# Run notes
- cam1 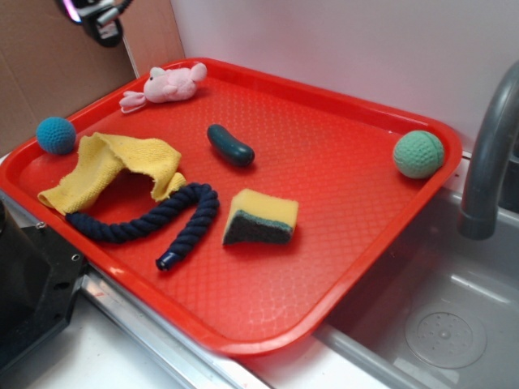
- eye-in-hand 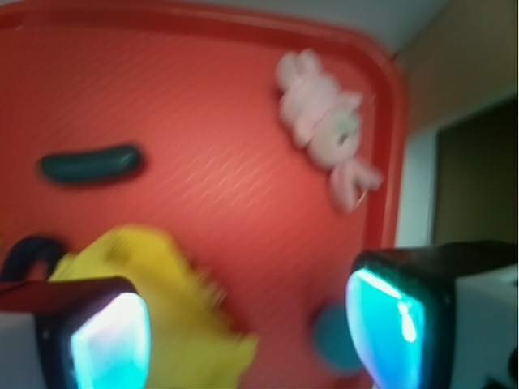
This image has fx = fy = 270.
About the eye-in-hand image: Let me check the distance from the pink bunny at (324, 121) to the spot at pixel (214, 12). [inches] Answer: approximately 4.6 in
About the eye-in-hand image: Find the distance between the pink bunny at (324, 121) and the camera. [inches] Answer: approximately 6.9 in
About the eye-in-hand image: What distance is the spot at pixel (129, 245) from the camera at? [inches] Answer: approximately 6.3 in
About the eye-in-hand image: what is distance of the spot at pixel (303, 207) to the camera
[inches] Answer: approximately 7.6 in
